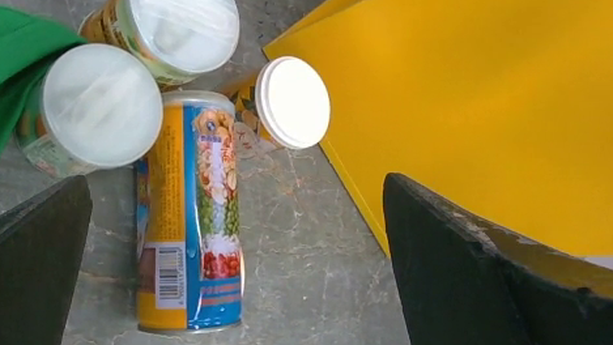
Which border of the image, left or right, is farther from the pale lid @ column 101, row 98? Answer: right
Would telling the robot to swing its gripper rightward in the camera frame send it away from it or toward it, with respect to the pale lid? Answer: away from it
